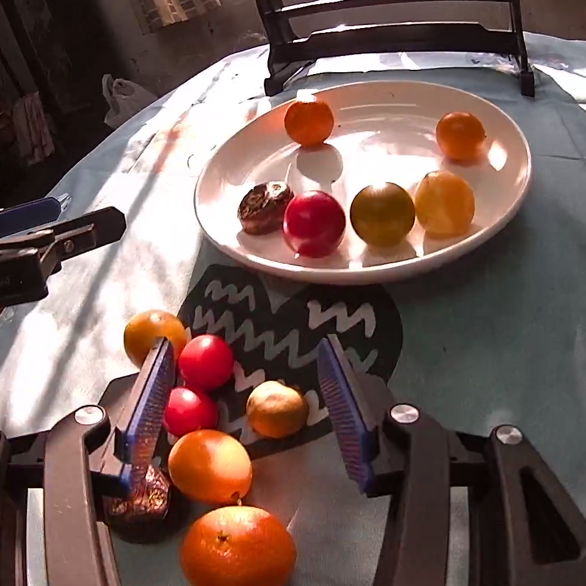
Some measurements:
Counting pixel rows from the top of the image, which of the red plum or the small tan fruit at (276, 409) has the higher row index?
The small tan fruit

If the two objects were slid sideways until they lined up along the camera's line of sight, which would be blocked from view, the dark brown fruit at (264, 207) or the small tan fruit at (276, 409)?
The dark brown fruit

